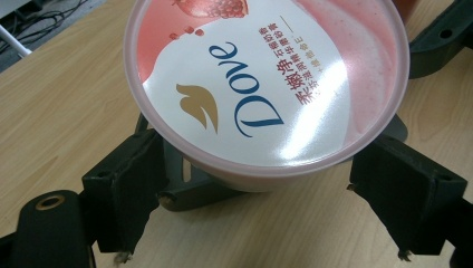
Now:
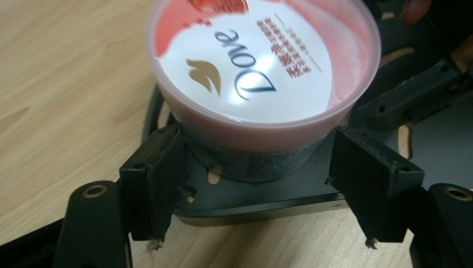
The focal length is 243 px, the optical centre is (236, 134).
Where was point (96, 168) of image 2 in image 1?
hidden
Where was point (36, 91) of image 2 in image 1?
[61, 144]
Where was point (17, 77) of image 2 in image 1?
[49, 137]
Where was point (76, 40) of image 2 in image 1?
[85, 104]
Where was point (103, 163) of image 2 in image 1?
hidden
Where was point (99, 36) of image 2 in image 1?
[100, 98]
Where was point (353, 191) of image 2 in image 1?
on the gripper
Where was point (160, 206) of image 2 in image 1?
on the gripper
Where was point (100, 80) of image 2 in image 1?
[103, 129]
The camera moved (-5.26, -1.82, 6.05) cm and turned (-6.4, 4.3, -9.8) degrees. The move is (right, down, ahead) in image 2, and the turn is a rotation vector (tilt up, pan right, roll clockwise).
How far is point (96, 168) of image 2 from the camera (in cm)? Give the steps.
Match in image 1: hidden, so can't triangulate
Depth ≈ 15.0 cm
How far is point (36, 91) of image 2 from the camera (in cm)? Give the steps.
Match in image 1: (61, 144)
Lens distortion: small
Corrected for the turn = (61, 144) rotated by (6.4, -4.3, 9.8) degrees = (33, 83)
Disparity in y = 83 - 91 = -8 px, too small to triangulate
Depth ≈ 17.3 cm
